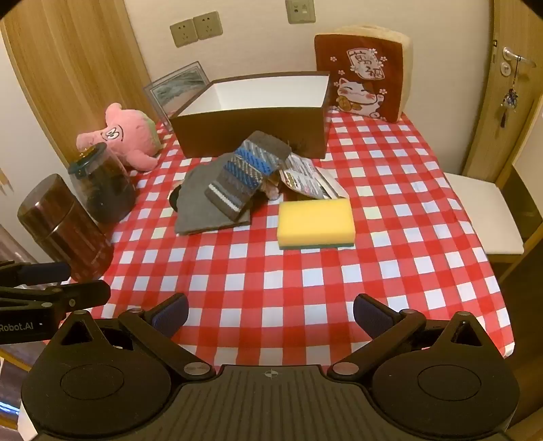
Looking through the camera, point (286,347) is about 281 mm away.
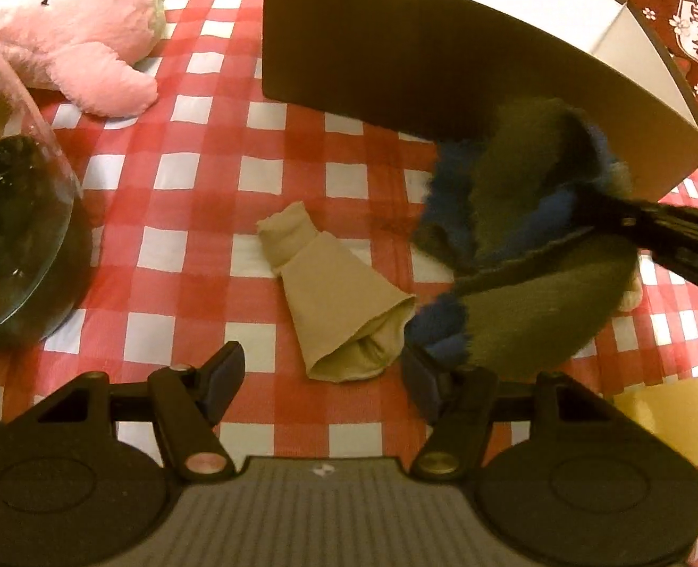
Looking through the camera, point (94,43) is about 176 mm away.
